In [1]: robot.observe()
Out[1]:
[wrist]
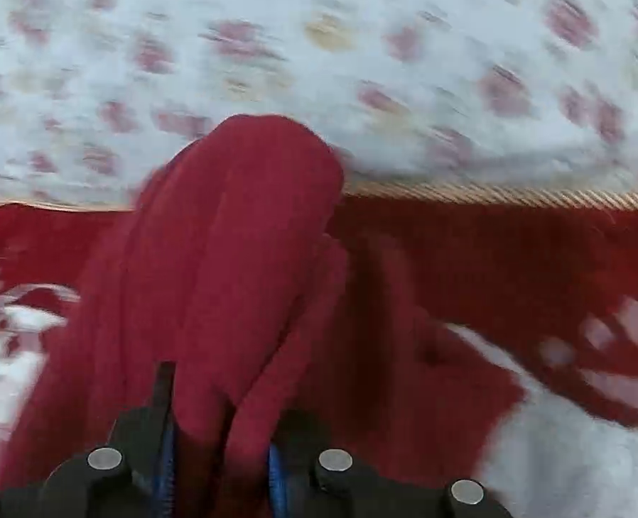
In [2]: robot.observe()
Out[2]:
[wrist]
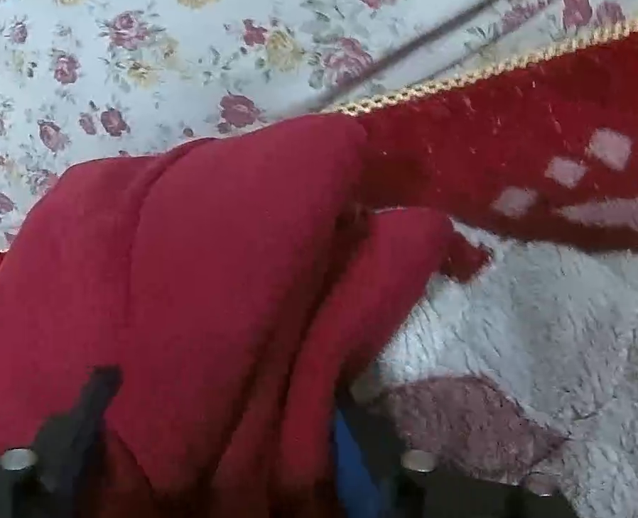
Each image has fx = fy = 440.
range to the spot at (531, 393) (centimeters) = 11.5
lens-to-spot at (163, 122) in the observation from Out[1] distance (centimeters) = 27.9
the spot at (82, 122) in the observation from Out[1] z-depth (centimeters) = 29.4
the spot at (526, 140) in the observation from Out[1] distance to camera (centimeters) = 22.5
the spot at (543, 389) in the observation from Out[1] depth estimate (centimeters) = 18.5
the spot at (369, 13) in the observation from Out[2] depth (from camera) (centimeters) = 21.3
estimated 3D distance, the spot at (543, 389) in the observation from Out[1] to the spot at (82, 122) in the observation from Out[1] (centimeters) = 35.4
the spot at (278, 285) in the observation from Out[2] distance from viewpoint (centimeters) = 11.2
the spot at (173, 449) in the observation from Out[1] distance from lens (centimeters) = 8.2
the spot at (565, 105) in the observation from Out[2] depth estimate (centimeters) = 18.5
